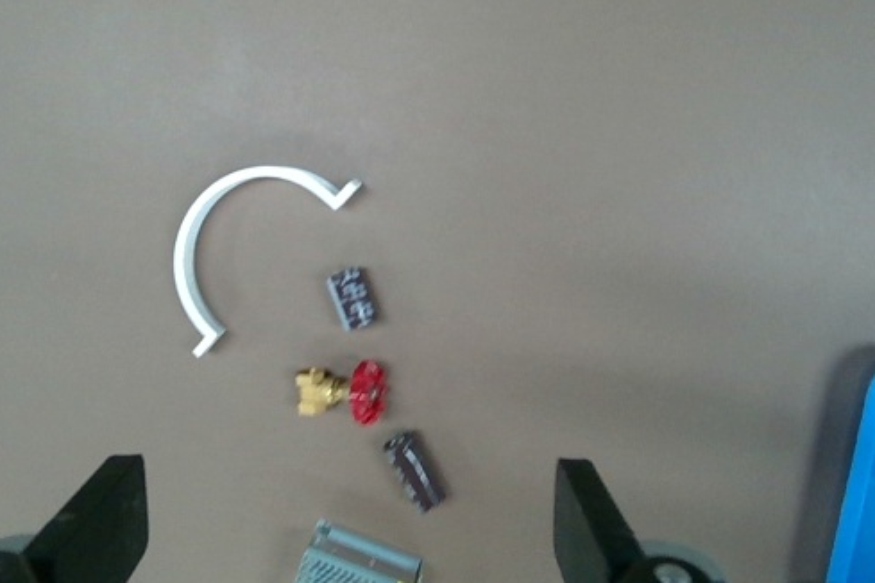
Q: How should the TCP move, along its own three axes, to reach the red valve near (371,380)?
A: 9 mm left, 89 mm down and 387 mm forward
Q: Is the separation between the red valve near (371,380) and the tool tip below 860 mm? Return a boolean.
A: true
